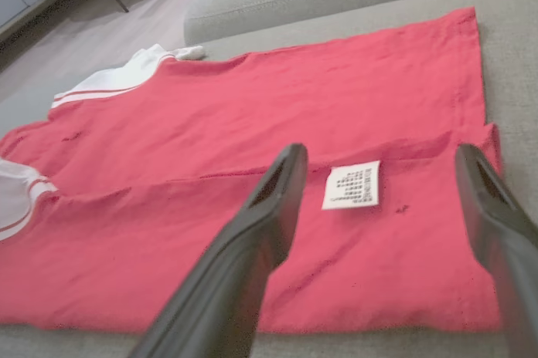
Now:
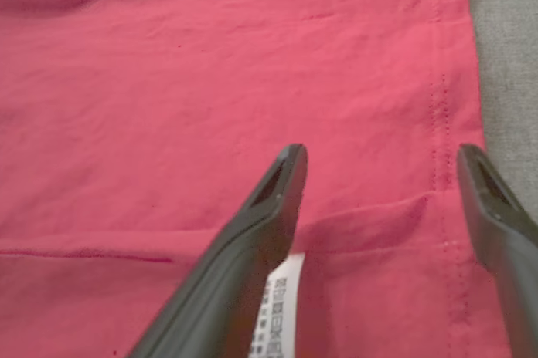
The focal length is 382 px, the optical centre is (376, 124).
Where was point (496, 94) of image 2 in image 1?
out of view
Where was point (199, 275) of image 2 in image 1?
on the gripper
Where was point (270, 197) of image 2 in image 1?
on the gripper
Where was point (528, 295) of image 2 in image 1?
on the gripper
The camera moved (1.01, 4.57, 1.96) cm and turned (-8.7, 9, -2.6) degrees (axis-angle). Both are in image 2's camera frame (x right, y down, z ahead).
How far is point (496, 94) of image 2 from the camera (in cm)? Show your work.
Match in image 1: out of view, so can't triangulate
Estimated depth ≈ 15.0 cm
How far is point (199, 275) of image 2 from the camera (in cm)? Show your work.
Match in image 1: it moves with the camera, so can't triangulate
Estimated depth ≈ 6.9 cm
